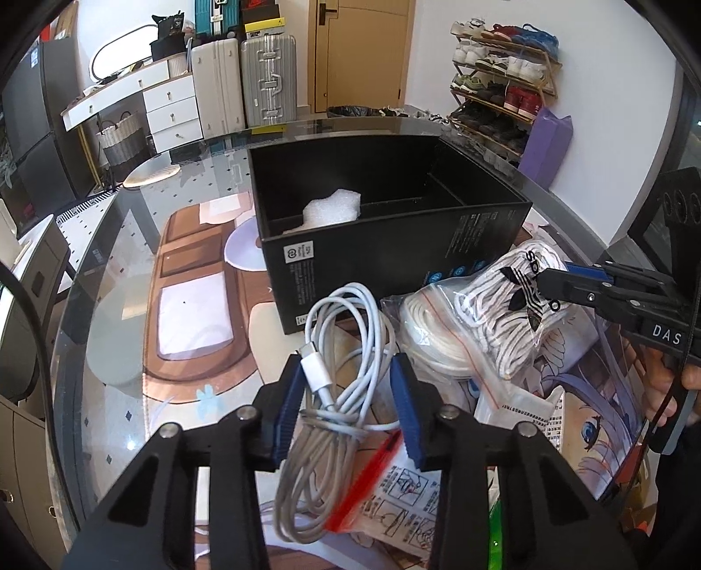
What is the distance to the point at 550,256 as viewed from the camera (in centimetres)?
14.7

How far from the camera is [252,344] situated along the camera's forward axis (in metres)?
0.154

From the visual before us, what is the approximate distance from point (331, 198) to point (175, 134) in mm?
1788

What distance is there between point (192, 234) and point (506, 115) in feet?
5.833

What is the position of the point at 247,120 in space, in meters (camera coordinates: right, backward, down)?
(-0.670, -1.418, -1.118)

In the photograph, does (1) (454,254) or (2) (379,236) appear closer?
(2) (379,236)

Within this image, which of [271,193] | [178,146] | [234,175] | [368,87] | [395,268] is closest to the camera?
[395,268]

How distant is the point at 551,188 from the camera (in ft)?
3.860

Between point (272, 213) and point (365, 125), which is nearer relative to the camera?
point (272, 213)

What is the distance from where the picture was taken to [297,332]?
16.2cm

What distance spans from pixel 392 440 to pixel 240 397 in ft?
0.279

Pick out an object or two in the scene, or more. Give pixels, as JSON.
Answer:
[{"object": "coiled cable", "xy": [338, 364]}]

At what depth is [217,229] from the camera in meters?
0.223

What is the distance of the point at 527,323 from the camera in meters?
0.136

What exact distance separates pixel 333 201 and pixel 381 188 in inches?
2.24

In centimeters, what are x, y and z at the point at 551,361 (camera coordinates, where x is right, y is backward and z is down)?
(14.9, -15.3, 5.2)

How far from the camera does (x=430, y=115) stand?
67.84 inches

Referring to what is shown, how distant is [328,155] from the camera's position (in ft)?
0.639
